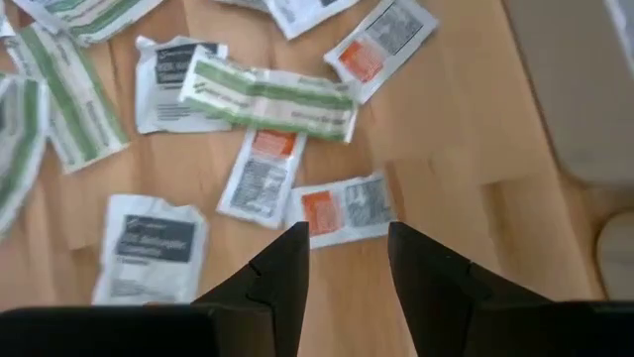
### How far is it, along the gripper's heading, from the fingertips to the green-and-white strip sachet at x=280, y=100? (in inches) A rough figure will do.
Close to 3 in.

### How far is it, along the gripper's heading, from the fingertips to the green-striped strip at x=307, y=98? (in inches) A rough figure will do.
Close to 3 in.

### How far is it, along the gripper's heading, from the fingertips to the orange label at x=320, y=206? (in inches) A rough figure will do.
Close to 2 in.

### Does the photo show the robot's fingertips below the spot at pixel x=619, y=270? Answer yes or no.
No.

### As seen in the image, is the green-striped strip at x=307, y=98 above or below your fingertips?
The green-striped strip at x=307, y=98 appears above the fingertips in the image.

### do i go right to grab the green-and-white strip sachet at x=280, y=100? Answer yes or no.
No

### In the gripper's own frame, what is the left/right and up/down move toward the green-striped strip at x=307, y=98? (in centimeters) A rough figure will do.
Move 2 cm left and 4 cm up.

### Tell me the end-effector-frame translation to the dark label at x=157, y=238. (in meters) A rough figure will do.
Move the gripper 0.09 m left, 0.03 m down and 0.04 m forward.

